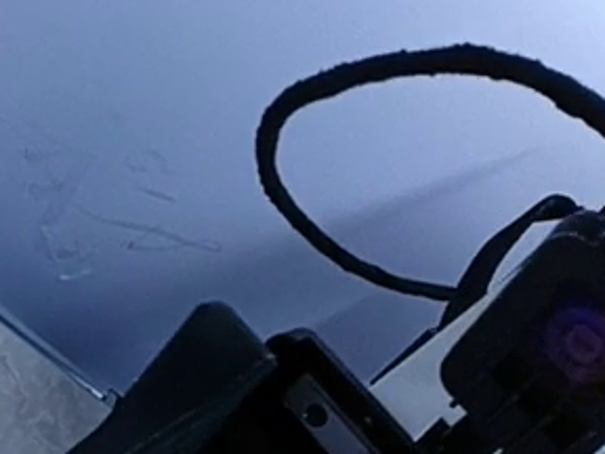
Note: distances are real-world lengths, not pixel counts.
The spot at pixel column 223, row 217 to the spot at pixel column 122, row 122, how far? 120mm.
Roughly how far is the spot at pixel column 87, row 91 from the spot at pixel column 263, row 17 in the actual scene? 162mm.
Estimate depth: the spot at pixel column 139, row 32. 590mm.
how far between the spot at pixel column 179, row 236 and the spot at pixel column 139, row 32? 183mm.
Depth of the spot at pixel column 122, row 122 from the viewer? 616mm.
